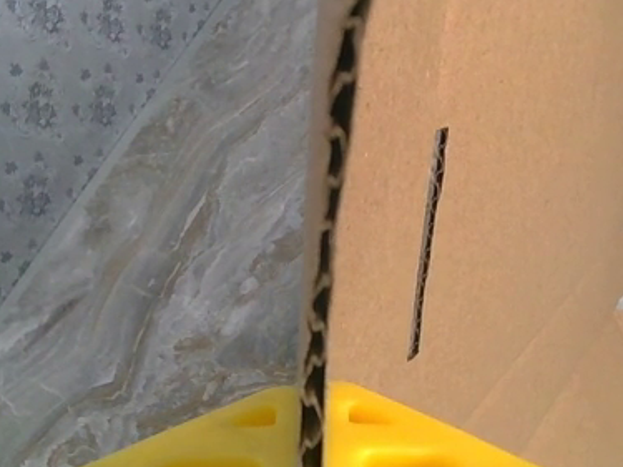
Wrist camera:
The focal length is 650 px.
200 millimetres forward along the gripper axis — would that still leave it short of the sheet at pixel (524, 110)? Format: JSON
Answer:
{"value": false}
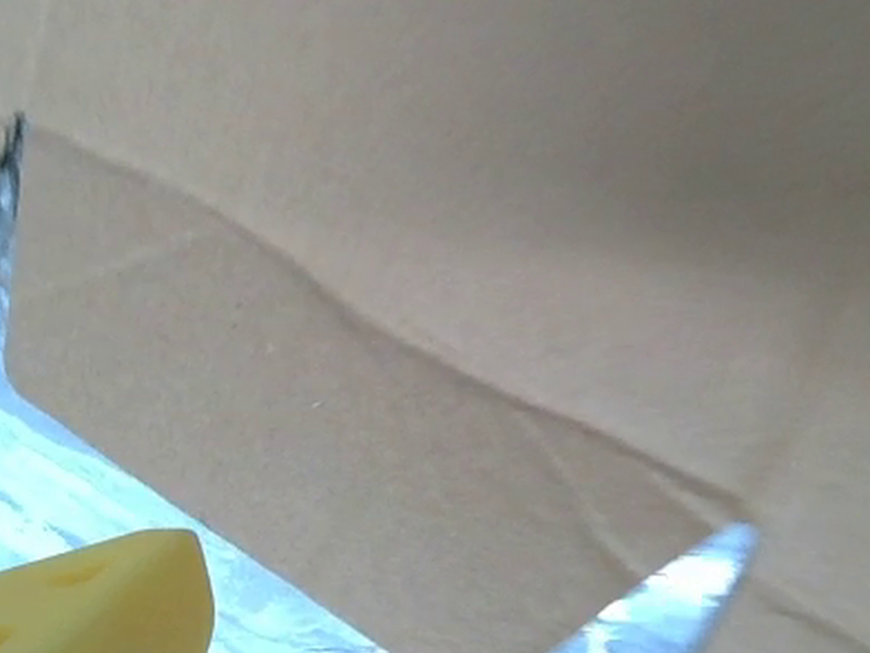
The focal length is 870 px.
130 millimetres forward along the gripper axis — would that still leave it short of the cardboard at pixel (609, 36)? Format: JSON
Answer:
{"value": false}
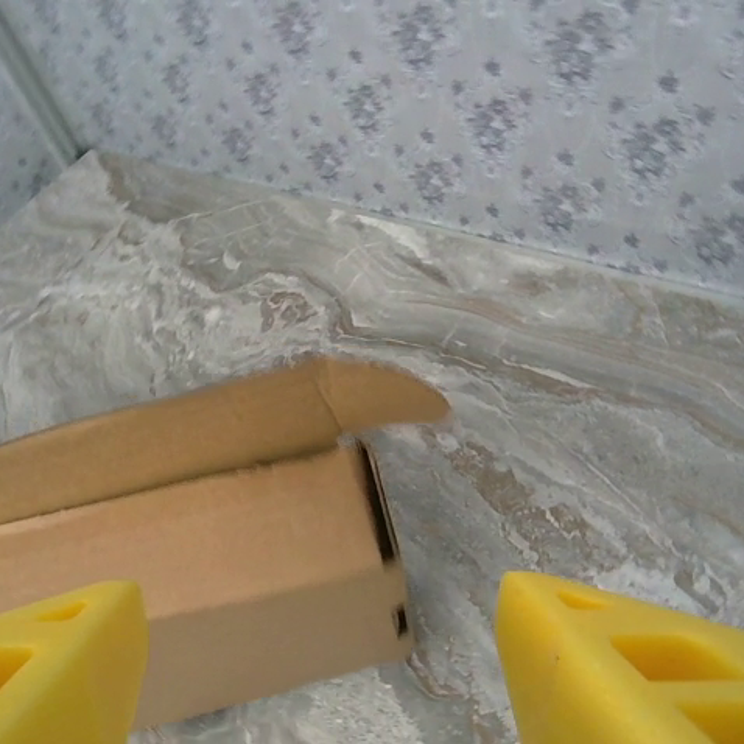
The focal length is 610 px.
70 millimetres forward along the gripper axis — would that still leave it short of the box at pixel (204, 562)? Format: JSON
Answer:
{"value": true}
